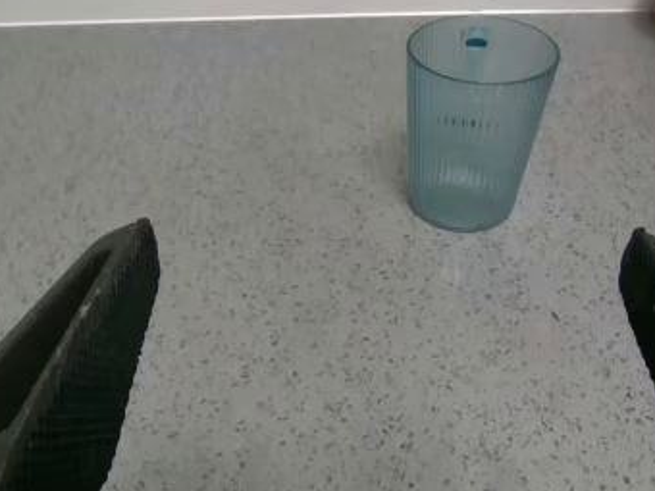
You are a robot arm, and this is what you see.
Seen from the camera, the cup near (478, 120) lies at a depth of 0.337 m.
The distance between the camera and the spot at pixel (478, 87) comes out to 0.322 m.
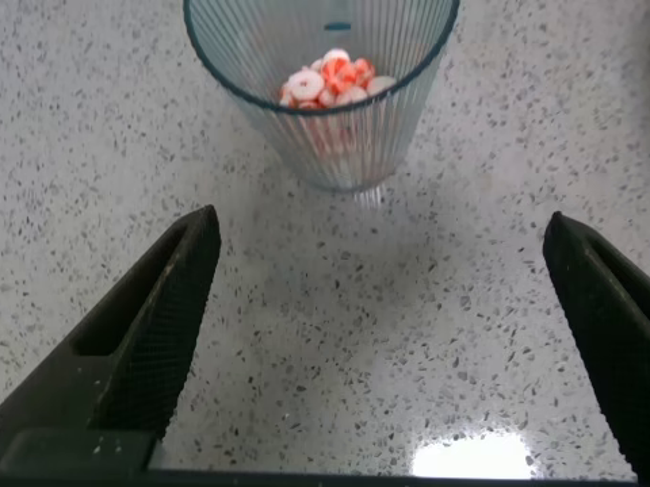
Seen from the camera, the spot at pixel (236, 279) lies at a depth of 0.230 m.
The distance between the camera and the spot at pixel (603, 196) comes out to 0.215 m.
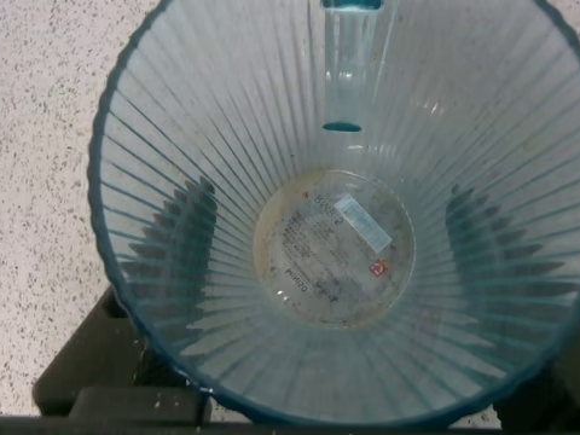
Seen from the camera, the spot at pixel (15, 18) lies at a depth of 0.300 m.
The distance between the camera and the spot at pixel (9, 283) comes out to 0.269 m.
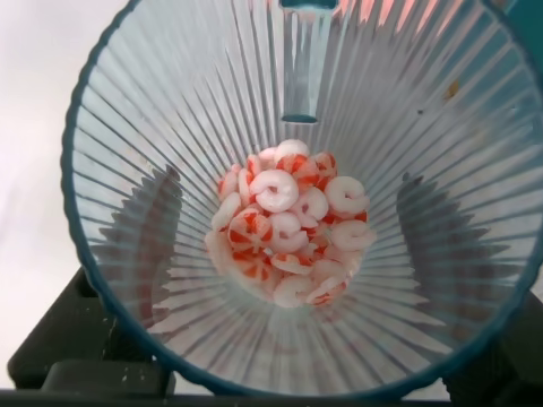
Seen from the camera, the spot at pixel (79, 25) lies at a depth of 0.388 m.
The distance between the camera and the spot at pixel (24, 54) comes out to 0.399 m.
